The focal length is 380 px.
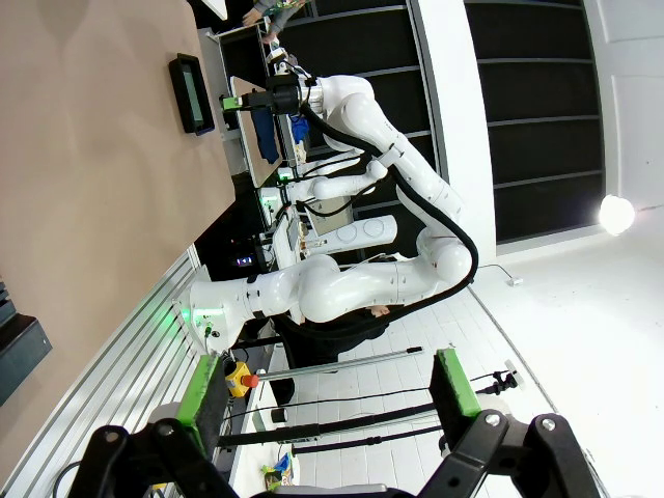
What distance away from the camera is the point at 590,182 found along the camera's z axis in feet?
15.81

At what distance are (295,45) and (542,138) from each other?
11.828 feet

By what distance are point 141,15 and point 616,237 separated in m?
6.37

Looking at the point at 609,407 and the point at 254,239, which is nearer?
the point at 254,239

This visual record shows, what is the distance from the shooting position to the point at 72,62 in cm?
35.0

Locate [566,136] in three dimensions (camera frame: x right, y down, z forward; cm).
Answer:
(348.0, -174.7, 457.0)

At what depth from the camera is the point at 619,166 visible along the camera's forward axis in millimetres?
4389

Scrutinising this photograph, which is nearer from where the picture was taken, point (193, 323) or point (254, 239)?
point (193, 323)

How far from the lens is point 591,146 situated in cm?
463.0

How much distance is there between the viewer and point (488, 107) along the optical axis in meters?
4.41

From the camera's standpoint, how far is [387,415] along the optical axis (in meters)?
0.64

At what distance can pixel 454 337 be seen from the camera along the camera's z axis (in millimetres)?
3657

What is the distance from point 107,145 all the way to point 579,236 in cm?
617.7

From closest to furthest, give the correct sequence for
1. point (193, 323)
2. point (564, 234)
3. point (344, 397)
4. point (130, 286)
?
point (130, 286) < point (193, 323) < point (344, 397) < point (564, 234)

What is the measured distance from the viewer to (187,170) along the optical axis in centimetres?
71.4

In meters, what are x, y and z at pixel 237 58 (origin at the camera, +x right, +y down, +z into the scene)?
(-1.120, -2.351, 3.977)

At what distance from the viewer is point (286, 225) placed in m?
2.37

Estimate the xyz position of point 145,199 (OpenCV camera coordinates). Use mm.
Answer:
(-287, -86, 531)

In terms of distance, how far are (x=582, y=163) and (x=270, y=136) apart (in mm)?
4896

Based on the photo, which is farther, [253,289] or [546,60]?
[546,60]

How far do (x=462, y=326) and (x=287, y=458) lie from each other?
3061 mm

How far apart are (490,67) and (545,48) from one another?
3.422 feet

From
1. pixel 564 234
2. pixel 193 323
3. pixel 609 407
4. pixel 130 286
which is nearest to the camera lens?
pixel 130 286
